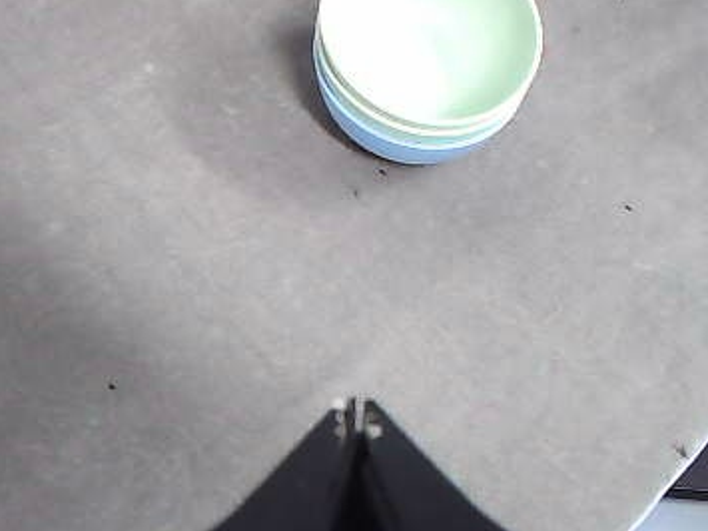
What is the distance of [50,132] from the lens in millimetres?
577

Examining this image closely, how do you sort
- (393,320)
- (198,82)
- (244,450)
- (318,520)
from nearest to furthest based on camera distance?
1. (318,520)
2. (244,450)
3. (393,320)
4. (198,82)

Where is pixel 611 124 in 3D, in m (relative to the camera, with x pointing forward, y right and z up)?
(0.645, 0.184, 0.101)

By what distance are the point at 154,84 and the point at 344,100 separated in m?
0.13

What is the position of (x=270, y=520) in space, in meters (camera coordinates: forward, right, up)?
(0.094, -0.009, -0.026)

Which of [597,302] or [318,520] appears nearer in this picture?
[318,520]

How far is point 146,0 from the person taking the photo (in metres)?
0.64

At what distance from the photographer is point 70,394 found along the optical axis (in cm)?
50.5

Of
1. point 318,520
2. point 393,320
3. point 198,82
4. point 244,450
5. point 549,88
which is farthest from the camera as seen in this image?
point 549,88

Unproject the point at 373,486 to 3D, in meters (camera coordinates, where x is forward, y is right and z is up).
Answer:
(0.103, 0.002, -0.025)

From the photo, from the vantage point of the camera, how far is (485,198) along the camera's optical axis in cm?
60.2

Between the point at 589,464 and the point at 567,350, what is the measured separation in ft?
0.23

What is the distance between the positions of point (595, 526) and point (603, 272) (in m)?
0.16

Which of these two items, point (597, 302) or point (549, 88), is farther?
point (549, 88)

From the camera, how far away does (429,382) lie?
54.0cm

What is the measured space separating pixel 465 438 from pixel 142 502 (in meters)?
0.18

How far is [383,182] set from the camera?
1.954ft

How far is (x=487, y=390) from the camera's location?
0.54m

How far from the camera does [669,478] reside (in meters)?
0.53

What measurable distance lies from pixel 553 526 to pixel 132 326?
265 mm

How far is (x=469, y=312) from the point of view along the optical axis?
0.56 m

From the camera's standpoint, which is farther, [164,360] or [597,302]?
[597,302]

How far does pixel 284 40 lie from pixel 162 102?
100 mm
